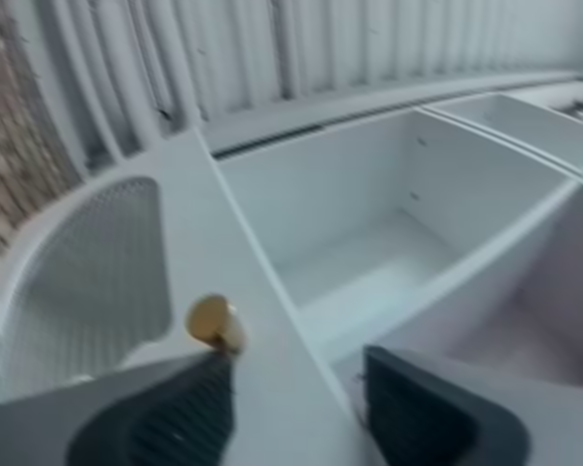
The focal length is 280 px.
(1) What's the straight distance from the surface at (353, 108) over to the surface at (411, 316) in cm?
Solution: 138.3
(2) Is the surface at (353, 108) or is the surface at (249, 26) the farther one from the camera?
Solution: surface at (353, 108)
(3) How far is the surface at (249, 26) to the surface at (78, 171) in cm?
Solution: 93.8
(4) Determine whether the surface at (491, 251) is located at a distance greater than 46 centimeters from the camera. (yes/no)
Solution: No.
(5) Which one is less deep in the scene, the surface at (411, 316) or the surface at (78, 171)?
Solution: surface at (411, 316)
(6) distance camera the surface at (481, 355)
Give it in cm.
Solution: 33.4
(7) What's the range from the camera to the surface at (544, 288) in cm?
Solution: 34.2
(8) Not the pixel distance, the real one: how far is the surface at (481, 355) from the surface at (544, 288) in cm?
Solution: 15.3
